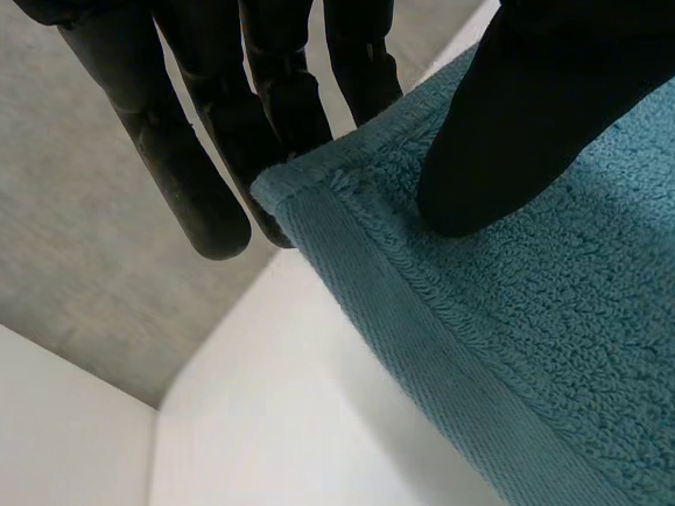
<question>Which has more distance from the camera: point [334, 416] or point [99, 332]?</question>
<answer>Point [99, 332]</answer>
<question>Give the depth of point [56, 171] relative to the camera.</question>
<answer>50.3 cm</answer>
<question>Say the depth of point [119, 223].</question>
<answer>53.4 cm</answer>
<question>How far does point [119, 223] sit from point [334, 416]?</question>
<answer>37.8 cm</answer>
